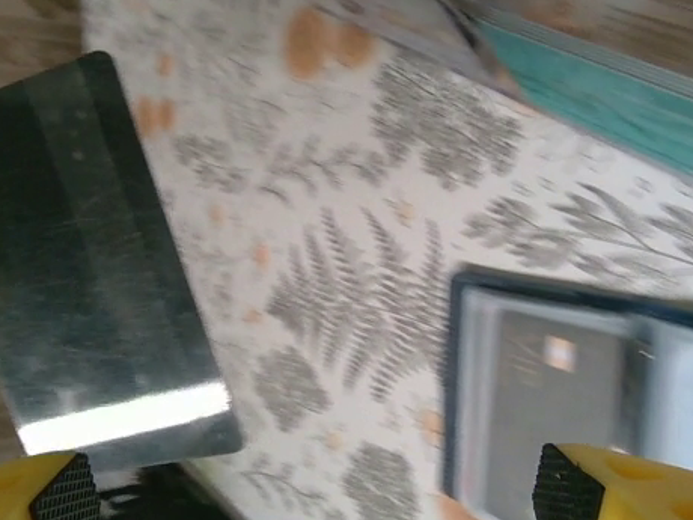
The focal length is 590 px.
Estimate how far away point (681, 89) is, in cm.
13.8
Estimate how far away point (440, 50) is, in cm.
23.7
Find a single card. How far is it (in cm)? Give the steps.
Location: (71, 267)
Endpoints: (1, 89), (132, 465)
Span in the image = √((132 - 1)² + (465 - 89)²) = 398 px
Physical span ≈ 8.3 cm
Distance from the camera = focal length × physical span / span in the image = 590 × 8.3 / 398 = 12.3 cm
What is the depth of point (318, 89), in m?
0.32
